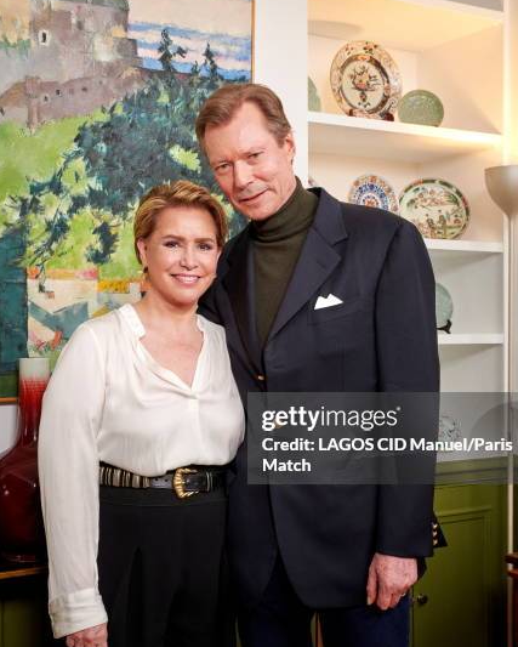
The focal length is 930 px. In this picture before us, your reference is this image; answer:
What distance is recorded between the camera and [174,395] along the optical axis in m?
1.93

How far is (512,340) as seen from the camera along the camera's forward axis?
11.2ft

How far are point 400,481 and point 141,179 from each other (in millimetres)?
1255

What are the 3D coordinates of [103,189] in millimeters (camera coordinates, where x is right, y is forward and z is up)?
(-443, 2658, 381)

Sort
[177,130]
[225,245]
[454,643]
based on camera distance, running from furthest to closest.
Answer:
[454,643] > [177,130] > [225,245]

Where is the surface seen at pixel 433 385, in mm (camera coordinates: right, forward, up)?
(368, 1969, -130)

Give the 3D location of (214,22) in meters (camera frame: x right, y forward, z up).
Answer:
(-0.14, 2.83, 0.92)

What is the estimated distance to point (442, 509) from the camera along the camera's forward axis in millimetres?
3255

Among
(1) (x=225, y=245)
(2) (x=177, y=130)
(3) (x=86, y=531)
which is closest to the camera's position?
(3) (x=86, y=531)

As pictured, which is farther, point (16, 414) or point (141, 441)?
point (16, 414)

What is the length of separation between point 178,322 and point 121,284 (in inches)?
26.8

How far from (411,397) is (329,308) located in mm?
253

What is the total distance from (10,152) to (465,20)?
1.79m

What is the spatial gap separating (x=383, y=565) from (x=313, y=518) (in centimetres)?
17

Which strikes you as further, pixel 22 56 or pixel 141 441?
pixel 22 56

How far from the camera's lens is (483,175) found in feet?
11.6

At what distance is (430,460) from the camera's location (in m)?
1.96

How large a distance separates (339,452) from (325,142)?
160cm

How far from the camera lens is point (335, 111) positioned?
3.43 metres

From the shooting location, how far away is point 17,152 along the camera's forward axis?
252cm

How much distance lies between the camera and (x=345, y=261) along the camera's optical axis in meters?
2.00

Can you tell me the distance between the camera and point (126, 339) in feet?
6.39

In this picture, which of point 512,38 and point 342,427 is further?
point 512,38
